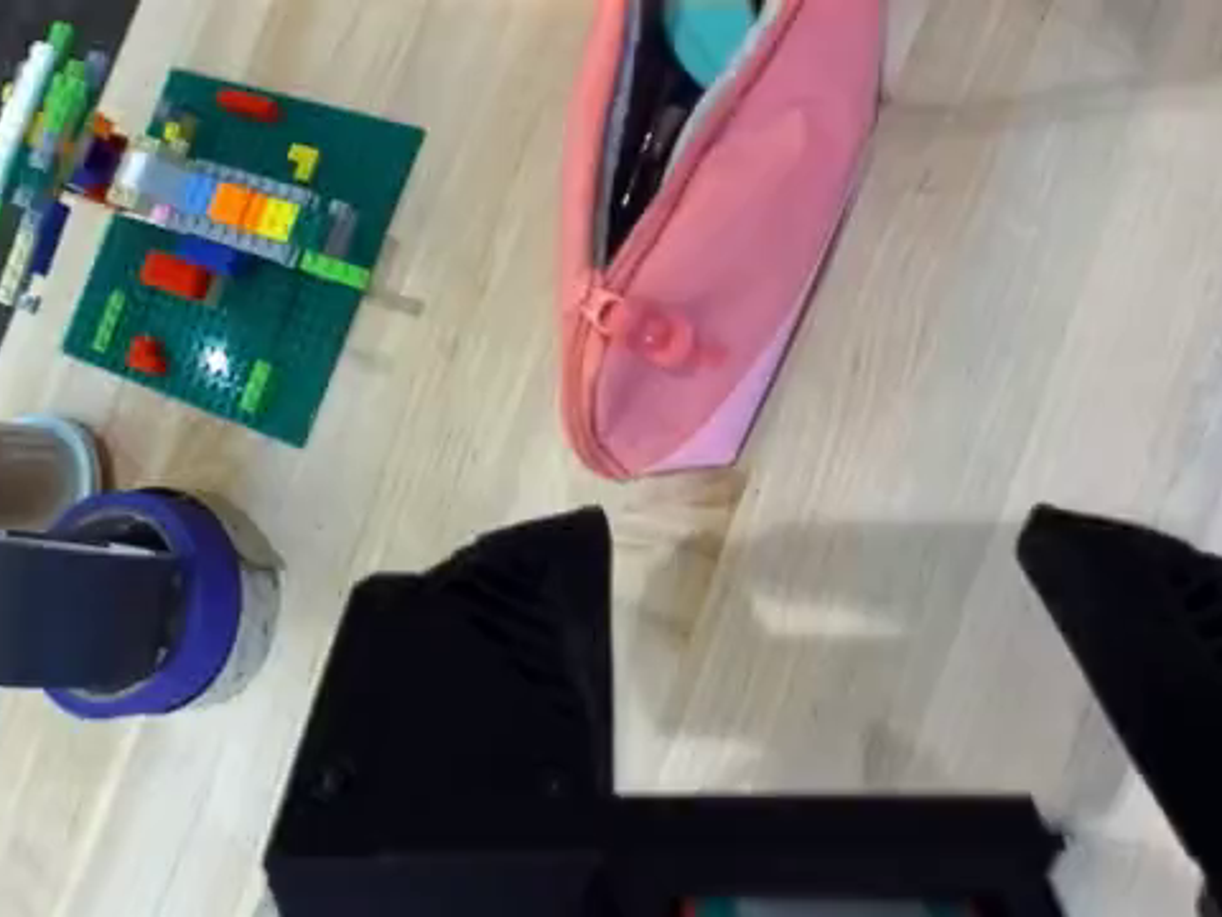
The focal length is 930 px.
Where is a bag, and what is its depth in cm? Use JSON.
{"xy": [701, 220], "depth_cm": 30.4}
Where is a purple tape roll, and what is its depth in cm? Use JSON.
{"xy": [164, 510], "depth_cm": 39.0}
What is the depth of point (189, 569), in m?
0.380
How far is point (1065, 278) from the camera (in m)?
0.346
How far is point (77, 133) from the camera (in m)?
0.381
